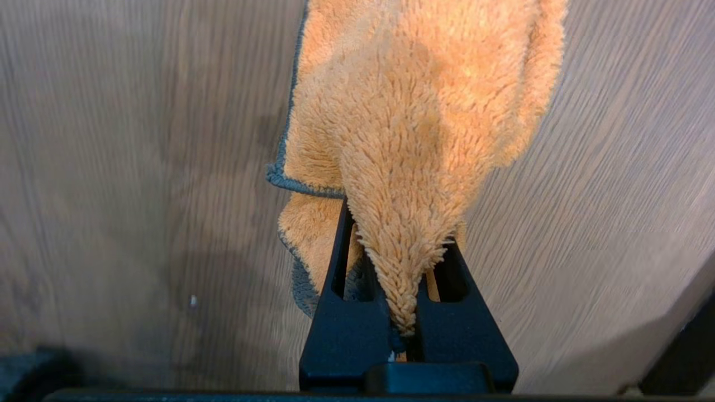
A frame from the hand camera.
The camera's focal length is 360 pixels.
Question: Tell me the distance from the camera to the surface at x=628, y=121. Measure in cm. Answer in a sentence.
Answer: I'd estimate 34.2 centimeters.

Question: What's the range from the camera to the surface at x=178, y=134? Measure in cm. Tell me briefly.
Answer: 33.3 centimeters.

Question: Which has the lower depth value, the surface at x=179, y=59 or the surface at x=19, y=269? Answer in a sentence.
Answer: The surface at x=179, y=59 sits closer.

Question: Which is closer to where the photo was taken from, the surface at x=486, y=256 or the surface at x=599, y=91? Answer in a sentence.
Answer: It's the surface at x=599, y=91.

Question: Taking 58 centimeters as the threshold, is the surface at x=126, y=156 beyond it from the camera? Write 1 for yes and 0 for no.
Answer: 0

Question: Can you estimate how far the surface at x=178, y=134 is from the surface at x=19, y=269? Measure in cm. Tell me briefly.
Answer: Looks like 25.7 centimeters.

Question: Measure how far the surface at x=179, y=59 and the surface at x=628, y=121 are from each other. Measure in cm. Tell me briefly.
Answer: ~42.6 centimeters

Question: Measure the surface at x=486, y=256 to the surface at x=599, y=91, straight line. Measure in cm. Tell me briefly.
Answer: Straight line: 19.7 centimeters.

